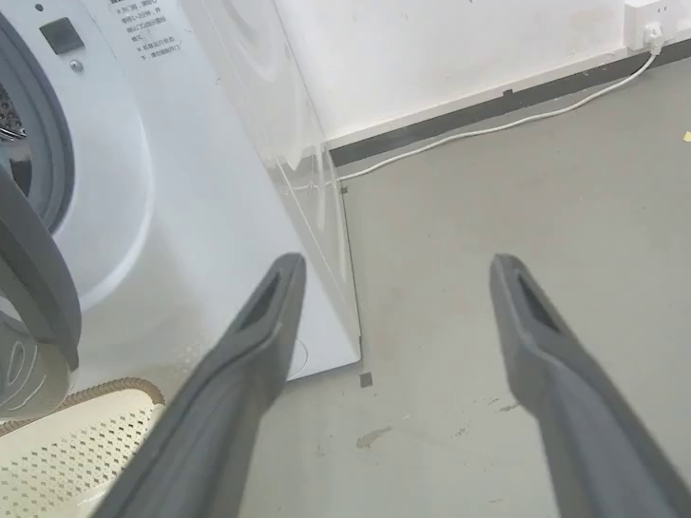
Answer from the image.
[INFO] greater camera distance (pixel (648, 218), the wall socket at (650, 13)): wall socket at (650, 13)
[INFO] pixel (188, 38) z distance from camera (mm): 339
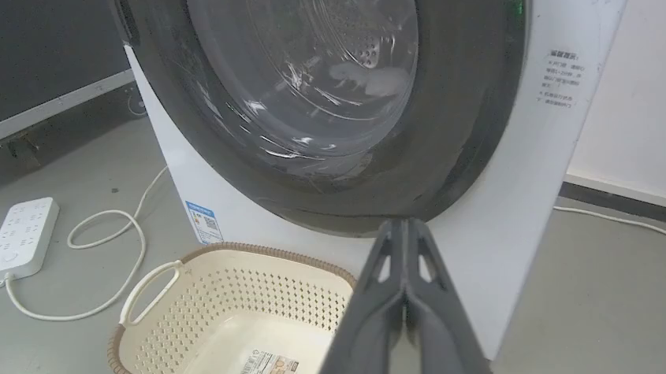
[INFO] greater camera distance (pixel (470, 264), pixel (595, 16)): pixel (470, 264)
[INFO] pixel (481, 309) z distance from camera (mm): 508
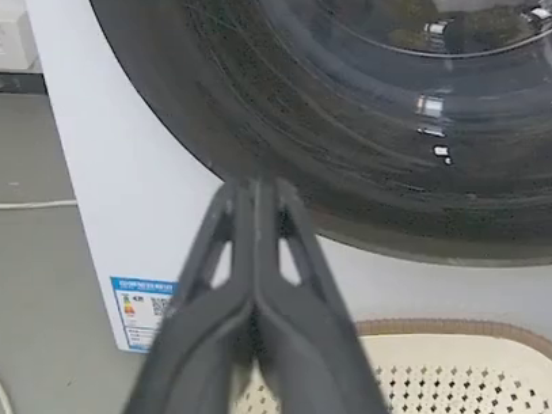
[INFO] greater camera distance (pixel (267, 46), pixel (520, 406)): pixel (520, 406)
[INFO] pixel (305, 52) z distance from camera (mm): 468
